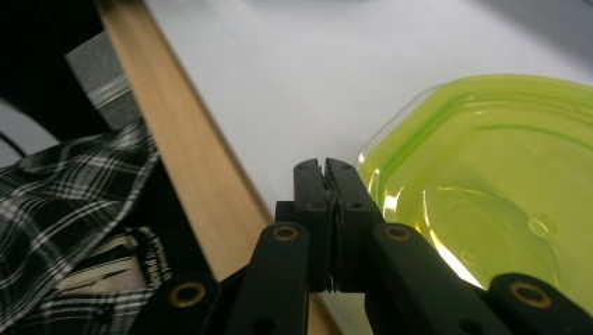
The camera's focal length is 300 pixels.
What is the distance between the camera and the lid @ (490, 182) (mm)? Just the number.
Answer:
144
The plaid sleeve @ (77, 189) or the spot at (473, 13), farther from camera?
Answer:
plaid sleeve @ (77, 189)
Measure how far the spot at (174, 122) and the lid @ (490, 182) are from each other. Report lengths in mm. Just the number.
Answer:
206
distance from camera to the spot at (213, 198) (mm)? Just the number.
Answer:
194
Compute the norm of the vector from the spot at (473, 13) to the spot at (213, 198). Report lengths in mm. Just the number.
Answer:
214
